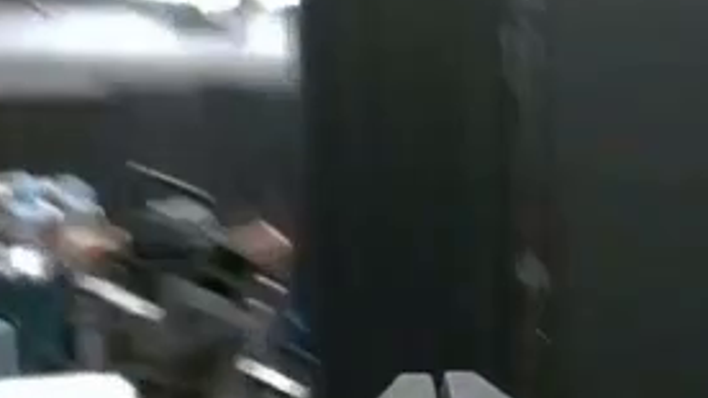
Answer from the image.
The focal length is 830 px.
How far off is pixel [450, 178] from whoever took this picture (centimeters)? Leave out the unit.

152

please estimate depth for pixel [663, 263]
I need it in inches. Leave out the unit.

56

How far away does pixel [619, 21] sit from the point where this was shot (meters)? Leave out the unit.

1.41

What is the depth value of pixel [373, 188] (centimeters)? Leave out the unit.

162

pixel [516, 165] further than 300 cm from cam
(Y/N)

N

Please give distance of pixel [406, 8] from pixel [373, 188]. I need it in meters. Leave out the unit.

0.34

